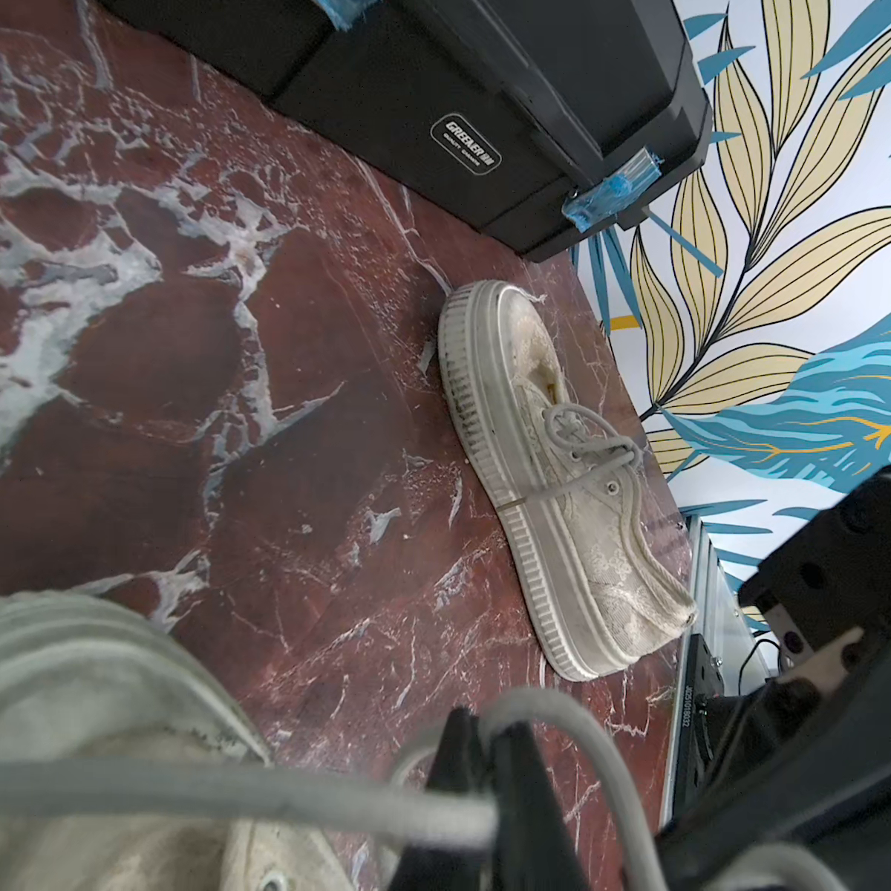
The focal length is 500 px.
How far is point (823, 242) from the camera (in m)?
0.548
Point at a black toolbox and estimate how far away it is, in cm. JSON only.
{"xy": [497, 100], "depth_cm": 28.2}
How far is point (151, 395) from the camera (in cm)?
17.3
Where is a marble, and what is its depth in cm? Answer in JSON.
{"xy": [107, 384], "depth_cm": 16.3}
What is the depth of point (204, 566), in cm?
17.1
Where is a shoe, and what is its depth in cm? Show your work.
Position in the image: (557, 468)
Opposite edges: (486, 281), (635, 660)
Span in pixels = √((635 - 486)² + (660 - 281)²) = 407 px
Physical span ≈ 23.4 cm
Depth = focal length × physical span / span in pixels = 500 × 23.4 / 407 = 28.7 cm
